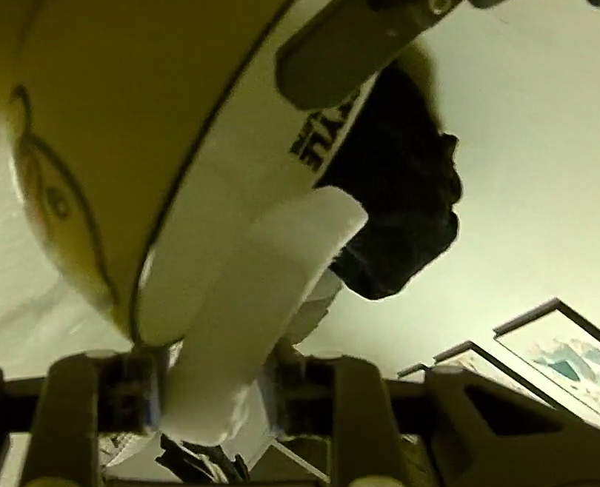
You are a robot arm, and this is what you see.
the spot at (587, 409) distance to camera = 6.8 feet
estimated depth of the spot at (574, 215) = 4.4 feet
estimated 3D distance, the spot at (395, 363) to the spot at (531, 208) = 7.0 feet
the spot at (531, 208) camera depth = 4.7 feet
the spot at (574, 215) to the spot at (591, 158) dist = 0.7 feet
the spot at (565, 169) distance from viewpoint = 4.0 feet
